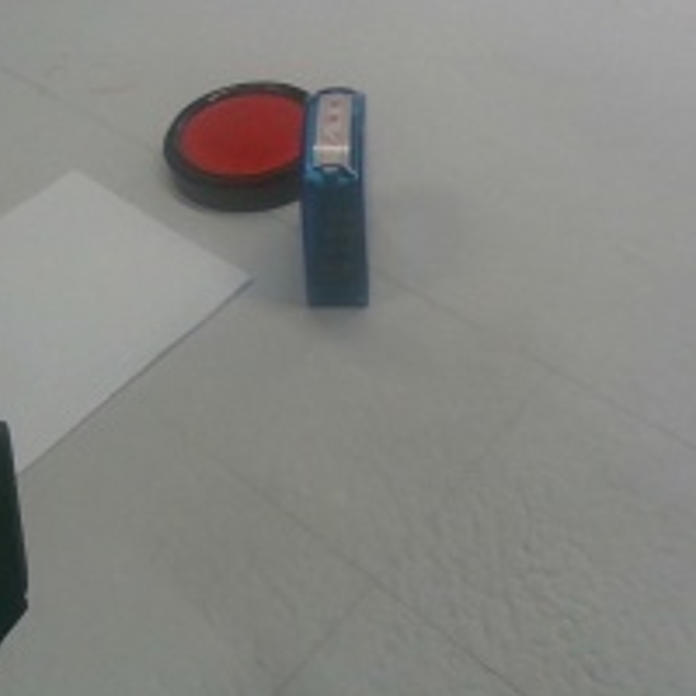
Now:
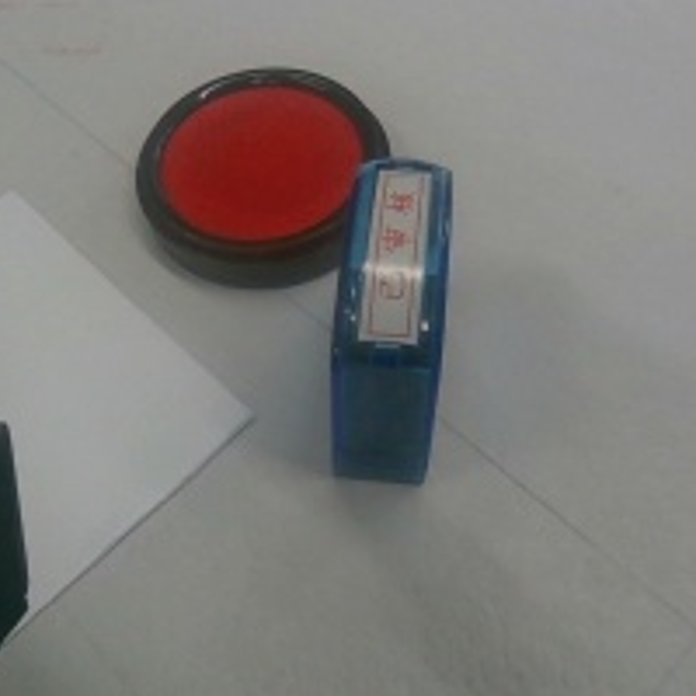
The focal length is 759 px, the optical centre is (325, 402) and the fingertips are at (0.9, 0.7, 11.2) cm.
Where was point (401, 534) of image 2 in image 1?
[354, 334]
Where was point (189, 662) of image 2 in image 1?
[217, 413]
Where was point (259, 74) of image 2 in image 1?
[246, 83]
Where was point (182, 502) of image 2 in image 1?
[207, 329]
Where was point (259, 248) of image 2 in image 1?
[250, 179]
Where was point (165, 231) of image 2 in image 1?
[185, 176]
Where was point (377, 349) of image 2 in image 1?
[324, 173]
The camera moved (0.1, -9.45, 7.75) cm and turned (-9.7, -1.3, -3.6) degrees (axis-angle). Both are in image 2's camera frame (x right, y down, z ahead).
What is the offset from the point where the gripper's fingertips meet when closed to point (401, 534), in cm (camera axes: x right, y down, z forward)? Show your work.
Same point in image 1: (354, 334)
Lens distortion: small
Without the rotation = (354, 334) rotated by (9.7, 1.3, 3.6) degrees = (381, 204)
Shift in y = 204 - 534 = -330 px
Pixels from centre = 204 - 402 = -198 px
Depth = (focal length × move down - pixels from centre × move ahead) / shift = (759 × (-9.45) - (-198) × 7.75) / (-330) = (-7172.55 - (-1534.5)) / (-330) = -5638.05 / (-330) = 17.1 cm
Right of the camera = (x - centre x) × depth / focal length = (401 - 325) × 17.1 / 759 = 1.7 cm
Down from the camera = (y - centre y) × depth / focal length = (534 - 402) × 17.1 / 759 = 3.0 cm
Offset = (right, down, depth) - fingertips = (1.7, 3.0, 17.1) - (0.9, 0.7, 11.2) = (0.8, 2.3, 5.9) cm
Would closing now pinch that exact spot? no
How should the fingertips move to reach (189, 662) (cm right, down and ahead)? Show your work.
Same point in image 1: (217, 413)
Lens distortion: small
Without the rotation = (217, 413) rotated by (9.7, 1.3, 3.6) degrees = (237, 277)
Shift in y = 277 - 662 = -385 px
Pixels from centre = 277 - 402 = -125 px
Depth = (focal length × move down - pixels from centre × move ahead) / shift = (759 × (-9.45) - (-125) × 7.75) / (-385) = (-7172.55 - (-968.75)) / (-385) = -6203.8 / (-385) = 16.1 cm
Right of the camera = (x - centre x) × depth / focal length = (189 - 325) × 16.1 / 759 = -2.9 cm
Down from the camera = (y - centre y) × depth / focal length = (662 - 402) × 16.1 / 759 = 5.5 cm
Offset = (right, down, depth) - fingertips = (-2.9, 5.5, 16.1) - (0.9, 0.7, 11.2) = (-3.8, 4.8, 4.9) cm
Would closing now pinch that exact spot? no
